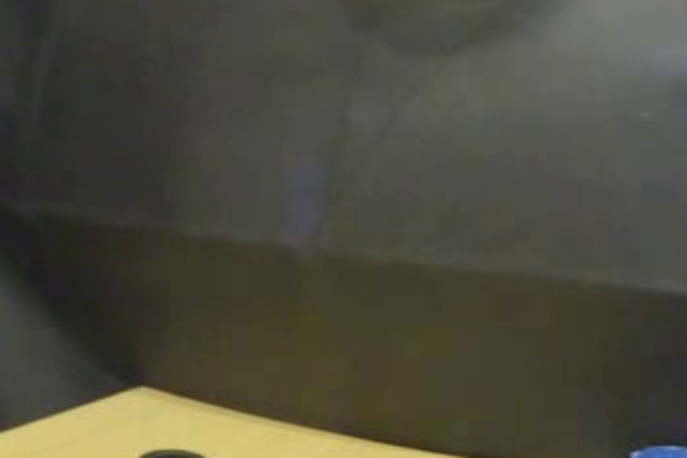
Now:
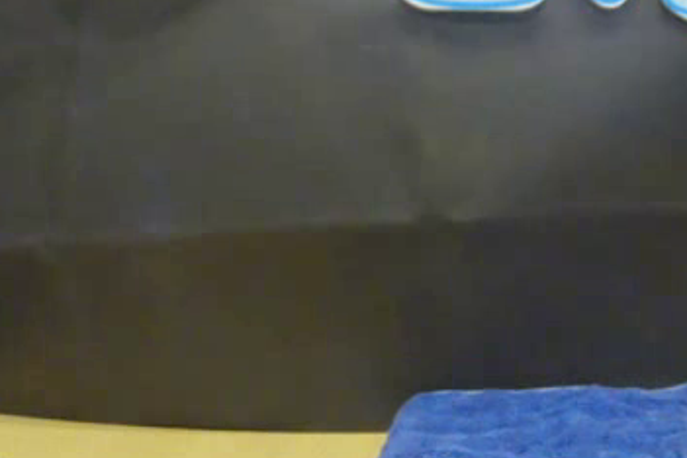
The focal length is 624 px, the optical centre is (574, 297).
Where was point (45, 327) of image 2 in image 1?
[271, 324]
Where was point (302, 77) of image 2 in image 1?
[602, 136]
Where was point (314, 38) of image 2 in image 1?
[616, 100]
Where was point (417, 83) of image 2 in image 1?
out of view
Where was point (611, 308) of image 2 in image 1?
out of view
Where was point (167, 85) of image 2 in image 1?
[461, 114]
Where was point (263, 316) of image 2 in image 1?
[522, 353]
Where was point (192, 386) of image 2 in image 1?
[426, 407]
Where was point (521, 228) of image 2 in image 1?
out of view
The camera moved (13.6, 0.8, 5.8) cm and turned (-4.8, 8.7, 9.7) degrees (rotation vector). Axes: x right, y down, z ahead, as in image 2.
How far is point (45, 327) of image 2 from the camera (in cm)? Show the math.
Same point in image 1: (271, 324)
Lens distortion: too large to triangulate
Depth: about 41.9 cm
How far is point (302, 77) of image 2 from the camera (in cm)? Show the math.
Same point in image 1: (602, 136)
Lens distortion: too large to triangulate
Depth: about 44.4 cm
